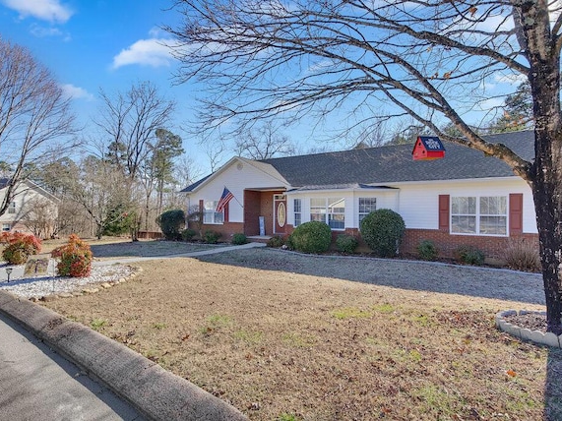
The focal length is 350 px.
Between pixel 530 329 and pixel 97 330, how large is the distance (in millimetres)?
5909

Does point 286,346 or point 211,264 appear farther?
point 211,264

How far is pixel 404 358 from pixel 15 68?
24.0 m

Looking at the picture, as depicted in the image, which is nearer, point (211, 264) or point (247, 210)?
point (211, 264)

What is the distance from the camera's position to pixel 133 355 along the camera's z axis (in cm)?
403

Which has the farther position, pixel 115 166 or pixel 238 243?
pixel 115 166

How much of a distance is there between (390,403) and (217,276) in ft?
23.2

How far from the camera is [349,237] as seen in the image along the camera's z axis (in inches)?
587

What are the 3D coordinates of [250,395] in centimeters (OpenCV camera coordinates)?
(-28, 169, 321)

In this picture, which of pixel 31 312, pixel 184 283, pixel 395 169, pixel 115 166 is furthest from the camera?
pixel 115 166

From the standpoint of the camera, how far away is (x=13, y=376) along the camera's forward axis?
12.7 feet

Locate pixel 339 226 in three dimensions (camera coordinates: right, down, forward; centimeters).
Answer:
(261, 74, 1602)

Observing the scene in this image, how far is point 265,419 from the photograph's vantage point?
2852 mm

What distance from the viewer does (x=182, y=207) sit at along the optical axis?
3041 cm

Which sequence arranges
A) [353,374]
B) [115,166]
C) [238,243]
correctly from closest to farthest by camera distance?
1. [353,374]
2. [238,243]
3. [115,166]

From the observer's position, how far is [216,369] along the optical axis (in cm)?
375

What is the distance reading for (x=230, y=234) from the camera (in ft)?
66.0

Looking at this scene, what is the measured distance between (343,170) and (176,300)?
12811mm

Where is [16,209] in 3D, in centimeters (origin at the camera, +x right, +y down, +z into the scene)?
(-2479, -13, 3227)

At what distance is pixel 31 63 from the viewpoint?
19550 millimetres

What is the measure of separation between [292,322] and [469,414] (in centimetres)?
280

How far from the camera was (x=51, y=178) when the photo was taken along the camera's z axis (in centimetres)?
2304

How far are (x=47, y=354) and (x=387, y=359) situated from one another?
4252mm
